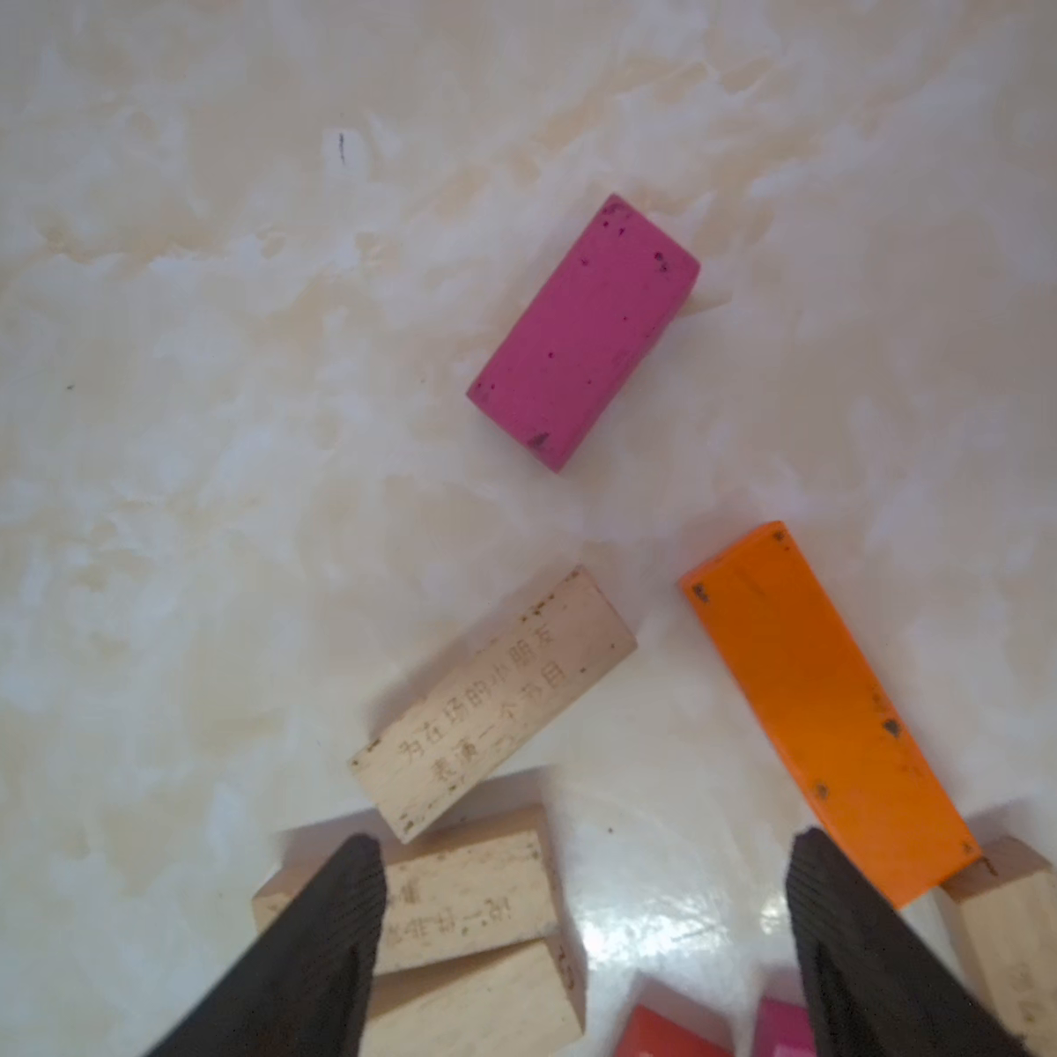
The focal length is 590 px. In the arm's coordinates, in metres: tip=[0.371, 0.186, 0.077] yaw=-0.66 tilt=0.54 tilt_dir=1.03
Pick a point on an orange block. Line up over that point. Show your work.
Orange block: at (832, 724)
Going straight down, the gripper lands at: (596, 749)
Offset right in the picture ≈ 0.058 m
Offset up in the picture ≈ 0.011 m
Picture right, in the arm's axes = (cos(yaw), sin(yaw)) = (cos(-0.66), sin(-0.66)) = (0.790, -0.613)
Picture up, in the arm's axes = (-sin(yaw), cos(yaw)) = (0.613, 0.790)
Move = offset right * picture right + offset up * picture up = 0.058 * (0.790, -0.613) + 0.011 * (0.613, 0.790) = (0.053, -0.027) m
New position = tip + move = (0.371, 0.186) + (0.053, -0.027) = (0.424, 0.159) m
Distance to move = sqrt(0.053^2 + (-0.027)^2) = 0.059 m
Lined up before the move (within 0.02 m)? 0.059 >= 0.02, so no
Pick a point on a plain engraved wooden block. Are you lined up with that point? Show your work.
Plain engraved wooden block: at (550, 654)
Going straight down, the gripper lands at: (596, 749)
Offset right in the picture ≈ -0.011 m
Offset up in the picture ≈ 0.026 m
Picture right, in the arm's axes = (cos(yaw), sin(yaw)) = (cos(-0.66), sin(-0.66)) = (0.790, -0.613)
Picture up, in the arm's axes = (-sin(yaw), cos(yaw)) = (0.613, 0.790)
Move = offset right * picture right + offset up * picture up = -0.011 * (0.790, -0.613) + 0.026 * (0.613, 0.790) = (0.007, 0.027) m
New position = tip + move = (0.371, 0.186) + (0.007, 0.027) = (0.378, 0.213) m
Distance to move = sqrt(0.007^2 + 0.027^2) = 0.028 m
Lined up (within 0.02 m)? 0.028 >= 0.02, so no
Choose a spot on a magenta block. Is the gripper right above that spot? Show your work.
Magenta block: at (609, 299)
Going straight down, the gripper lands at: (596, 749)
Offset right in the picture ≈ 0.004 m
Offset up in the picture ≈ 0.108 m
Picture right, in the arm's axes = (cos(yaw), sin(yaw)) = (cos(-0.66), sin(-0.66)) = (0.790, -0.613)
Picture up, in the arm's axes = (-sin(yaw), cos(yaw)) = (0.613, 0.790)
Move = offset right * picture right + offset up * picture up = 0.004 * (0.790, -0.613) + 0.108 * (0.613, 0.790) = (0.069, 0.083) m
New position = tip + move = (0.371, 0.186) + (0.069, 0.083) = (0.440, 0.269) m
Distance to move = sqrt(0.069^2 + 0.083^2) = 0.108 m
Lined up (within 0.02 m)? 0.108 >= 0.02, so no
